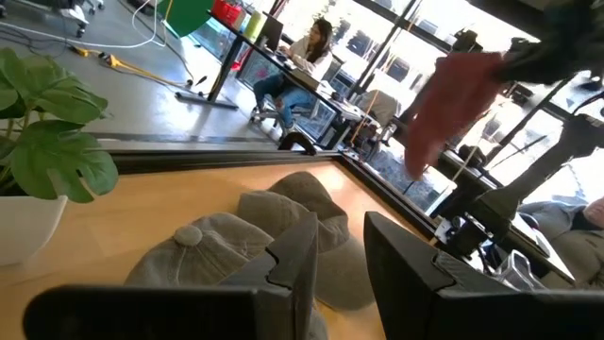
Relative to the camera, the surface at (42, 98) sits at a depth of 15.9cm.
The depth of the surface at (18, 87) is 15.5cm.
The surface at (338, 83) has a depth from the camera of 363.8cm.
